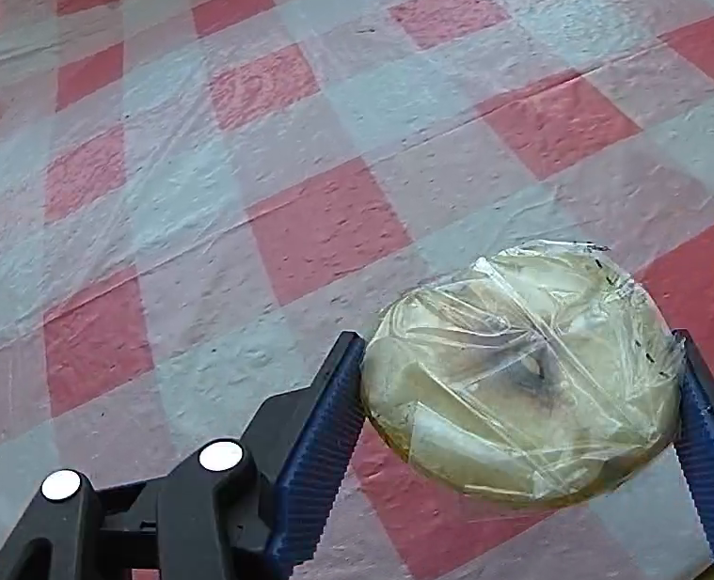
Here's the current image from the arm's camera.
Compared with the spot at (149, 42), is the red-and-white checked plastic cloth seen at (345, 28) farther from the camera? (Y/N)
N.

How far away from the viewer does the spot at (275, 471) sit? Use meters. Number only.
0.085

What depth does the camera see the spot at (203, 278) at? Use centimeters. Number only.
23.5

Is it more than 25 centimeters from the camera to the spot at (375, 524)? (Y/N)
N.

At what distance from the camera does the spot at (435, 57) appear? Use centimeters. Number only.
28.0

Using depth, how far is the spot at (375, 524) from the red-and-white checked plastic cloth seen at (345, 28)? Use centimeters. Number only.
26.5

